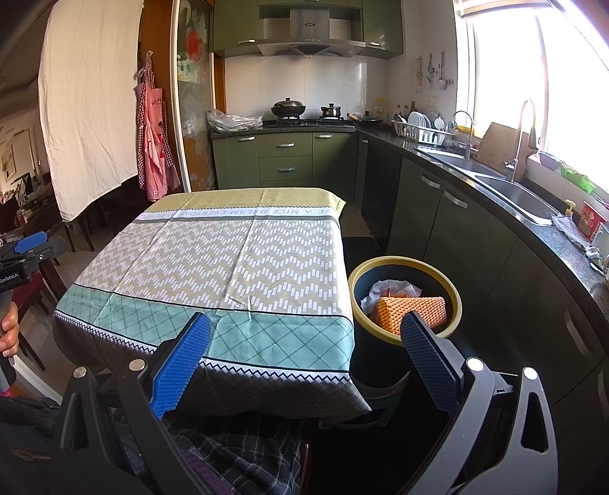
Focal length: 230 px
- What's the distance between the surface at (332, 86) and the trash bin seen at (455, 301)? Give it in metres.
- 2.410 metres
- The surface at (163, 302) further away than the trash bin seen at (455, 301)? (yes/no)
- no
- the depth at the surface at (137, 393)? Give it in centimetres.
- 4.9 centimetres
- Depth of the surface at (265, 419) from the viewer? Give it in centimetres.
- 33.1 centimetres
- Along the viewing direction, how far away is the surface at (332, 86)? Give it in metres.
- 1.976 metres
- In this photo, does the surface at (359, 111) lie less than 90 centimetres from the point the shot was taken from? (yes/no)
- no
